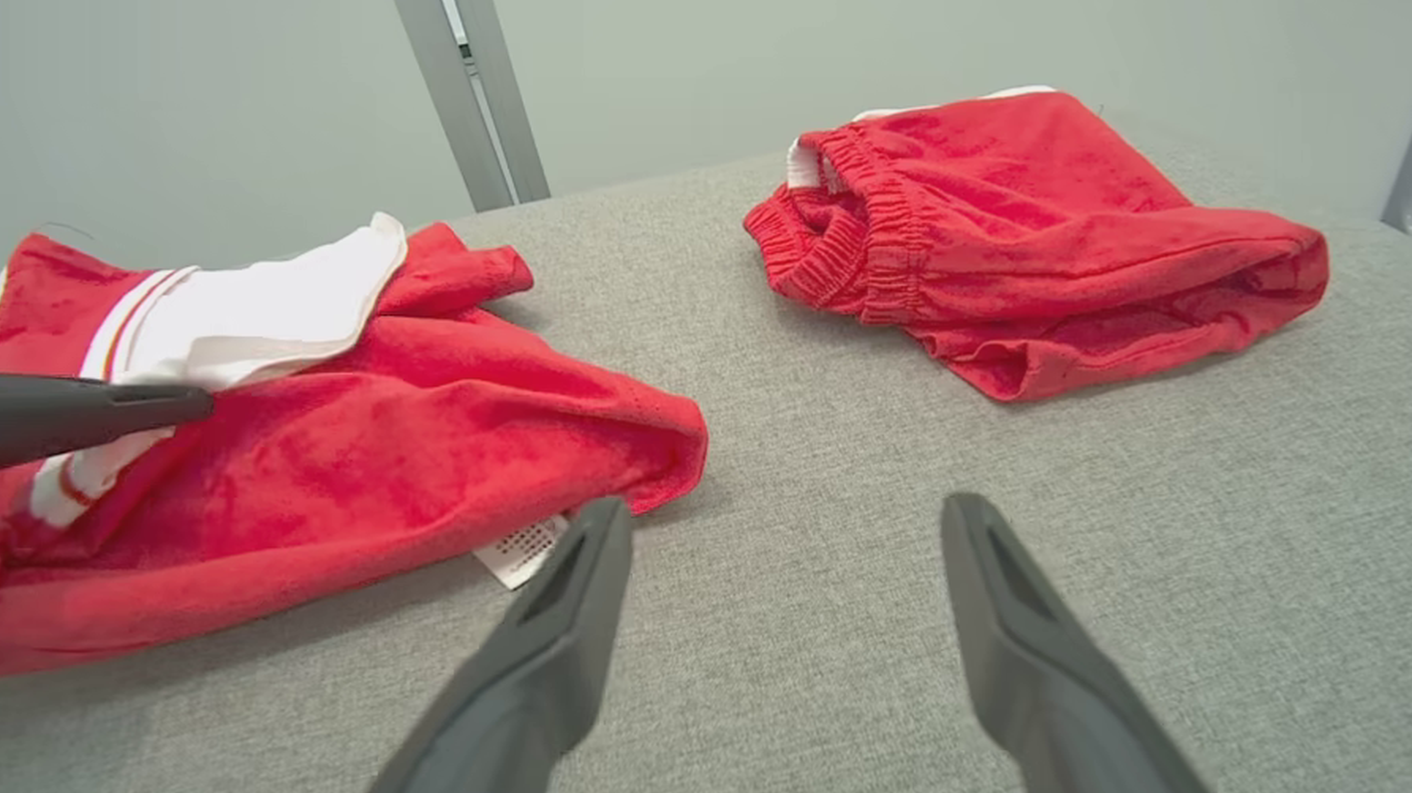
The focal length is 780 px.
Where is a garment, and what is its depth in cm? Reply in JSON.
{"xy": [971, 220], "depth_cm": 26.0}
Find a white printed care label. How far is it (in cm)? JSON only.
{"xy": [508, 556], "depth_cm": 22.9}
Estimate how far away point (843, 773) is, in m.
0.182
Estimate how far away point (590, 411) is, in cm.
22.2
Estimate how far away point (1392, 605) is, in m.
0.199
